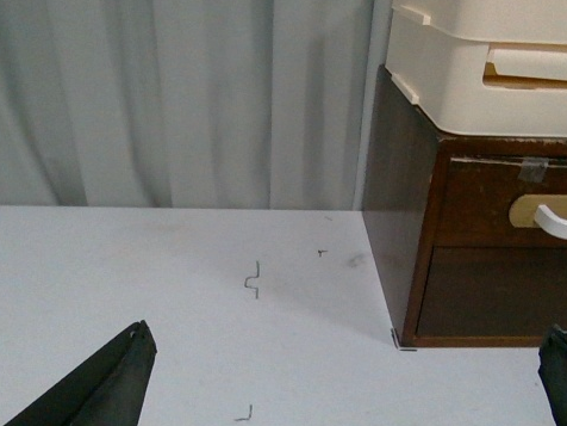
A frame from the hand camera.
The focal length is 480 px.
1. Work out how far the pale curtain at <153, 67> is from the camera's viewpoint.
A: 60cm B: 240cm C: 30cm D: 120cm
A
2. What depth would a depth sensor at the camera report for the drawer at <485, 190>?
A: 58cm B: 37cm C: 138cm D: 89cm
B
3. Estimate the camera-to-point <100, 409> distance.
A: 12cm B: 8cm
B
